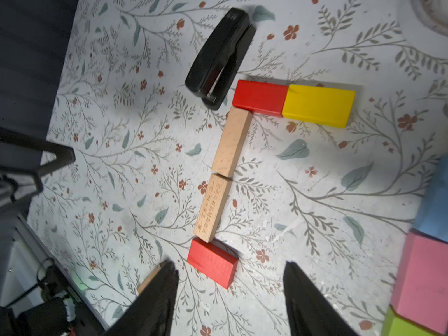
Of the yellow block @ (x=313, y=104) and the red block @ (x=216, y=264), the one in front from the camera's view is the yellow block.
